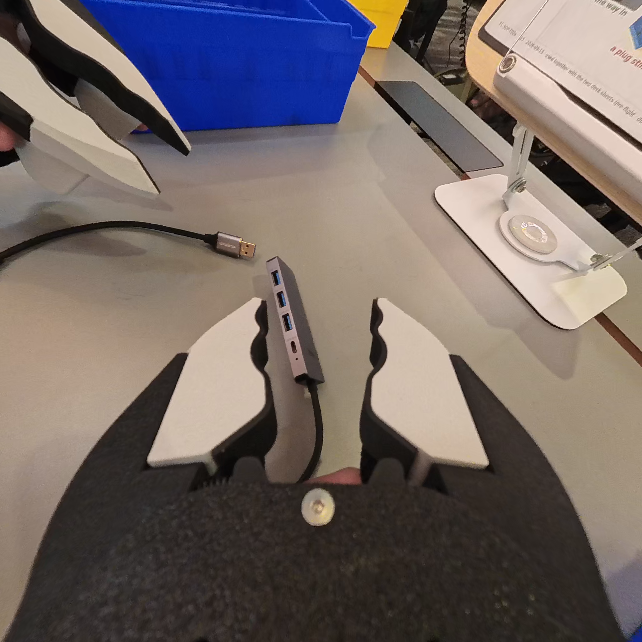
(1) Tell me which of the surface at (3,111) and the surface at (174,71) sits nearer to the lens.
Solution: the surface at (3,111)
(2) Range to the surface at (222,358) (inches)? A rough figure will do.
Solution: about 3 inches
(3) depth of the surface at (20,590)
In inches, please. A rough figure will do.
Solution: about 5 inches
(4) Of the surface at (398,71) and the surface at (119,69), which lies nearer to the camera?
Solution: the surface at (119,69)
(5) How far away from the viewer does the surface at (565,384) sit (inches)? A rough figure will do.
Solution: about 10 inches
